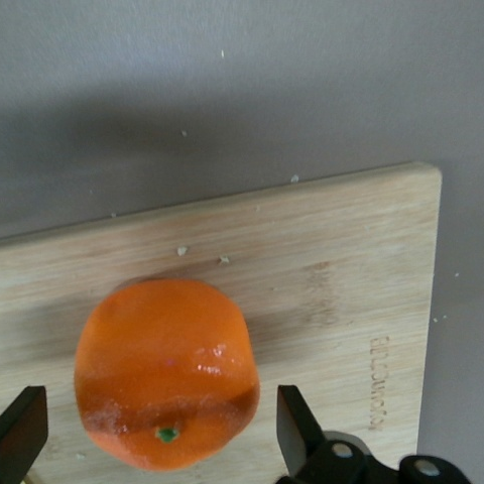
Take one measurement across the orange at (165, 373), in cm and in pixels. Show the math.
Real size ≈ 6.9 cm
Edges: (76, 393), (252, 355)
Size in pixels = √((252 - 76)² + (393 - 355)²) = 180 px
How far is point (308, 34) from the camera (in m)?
0.153
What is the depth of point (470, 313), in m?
0.214
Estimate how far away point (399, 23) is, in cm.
15.4
